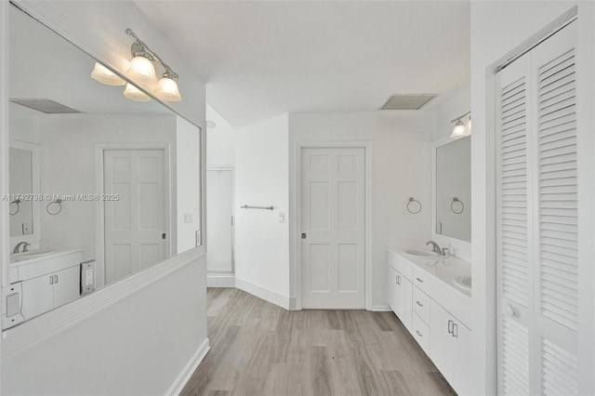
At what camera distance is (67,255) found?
1213 mm

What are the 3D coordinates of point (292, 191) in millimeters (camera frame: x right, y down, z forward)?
(-64, -75, 3830)

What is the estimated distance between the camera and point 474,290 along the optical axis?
1.67 meters

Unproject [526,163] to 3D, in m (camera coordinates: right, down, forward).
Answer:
(0.99, -0.15, 1.33)

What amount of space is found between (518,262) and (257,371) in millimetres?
2038

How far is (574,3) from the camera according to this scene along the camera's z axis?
103 cm

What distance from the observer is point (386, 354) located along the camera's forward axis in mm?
2734

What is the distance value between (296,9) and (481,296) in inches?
72.1

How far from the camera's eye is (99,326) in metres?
1.37

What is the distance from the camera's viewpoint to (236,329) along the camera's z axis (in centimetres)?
328

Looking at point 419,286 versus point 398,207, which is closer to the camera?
point 419,286

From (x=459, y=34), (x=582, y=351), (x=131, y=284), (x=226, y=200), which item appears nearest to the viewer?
(x=582, y=351)

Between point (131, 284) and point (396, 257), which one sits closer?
point (131, 284)

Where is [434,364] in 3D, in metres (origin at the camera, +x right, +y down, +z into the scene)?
(1.13, 1.38, 2.54)

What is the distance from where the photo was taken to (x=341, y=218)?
388cm

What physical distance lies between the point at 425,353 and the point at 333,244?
5.08ft

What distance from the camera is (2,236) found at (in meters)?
0.90

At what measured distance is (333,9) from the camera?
5.61 feet

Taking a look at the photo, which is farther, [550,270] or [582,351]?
[550,270]

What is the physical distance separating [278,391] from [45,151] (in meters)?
2.09

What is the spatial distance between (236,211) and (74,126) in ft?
11.4

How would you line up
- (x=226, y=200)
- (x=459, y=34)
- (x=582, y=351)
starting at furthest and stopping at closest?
1. (x=226, y=200)
2. (x=459, y=34)
3. (x=582, y=351)

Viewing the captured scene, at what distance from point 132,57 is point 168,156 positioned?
601 mm
